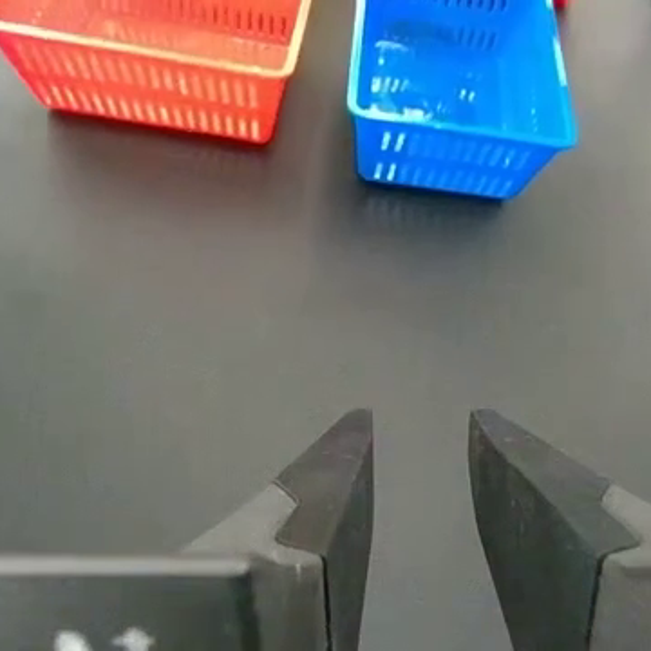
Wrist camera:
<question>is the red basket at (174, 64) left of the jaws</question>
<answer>yes</answer>
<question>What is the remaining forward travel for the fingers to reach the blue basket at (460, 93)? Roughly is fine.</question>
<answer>31cm</answer>
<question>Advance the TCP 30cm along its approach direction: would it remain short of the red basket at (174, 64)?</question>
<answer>no</answer>
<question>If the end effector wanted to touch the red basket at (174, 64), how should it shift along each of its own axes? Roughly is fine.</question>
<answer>11cm left / 8cm up / 21cm forward</answer>
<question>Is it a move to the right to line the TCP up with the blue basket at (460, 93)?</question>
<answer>yes</answer>
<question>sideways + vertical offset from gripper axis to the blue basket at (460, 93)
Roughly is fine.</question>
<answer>5cm right / 7cm up</answer>
